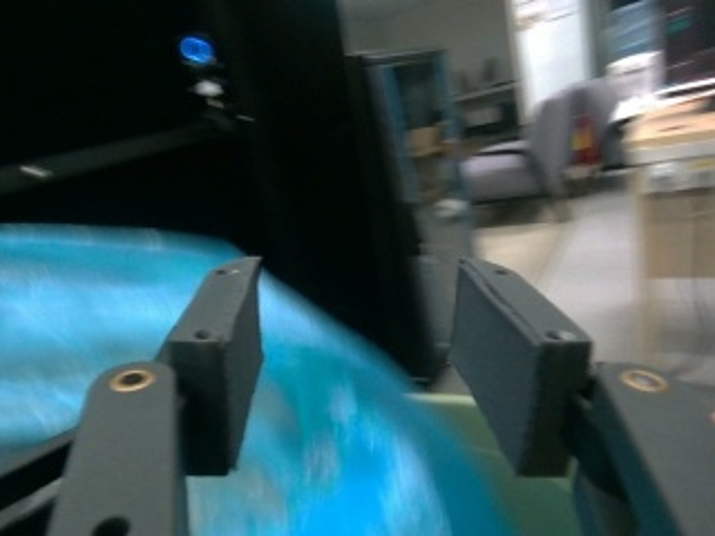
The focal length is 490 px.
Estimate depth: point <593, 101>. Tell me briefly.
Point <593, 101> lies at roughly 341.6cm from the camera.
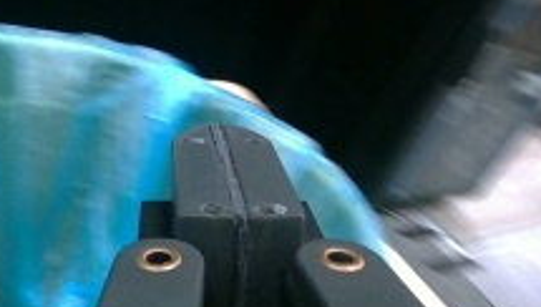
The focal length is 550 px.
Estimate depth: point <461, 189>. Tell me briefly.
Point <461, 189> lies at roughly 210.4cm from the camera.
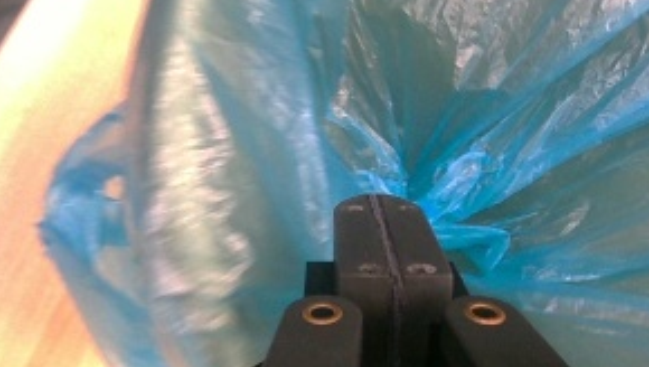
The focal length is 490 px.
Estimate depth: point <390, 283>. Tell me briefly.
Point <390, 283> lies at roughly 8.0cm from the camera.
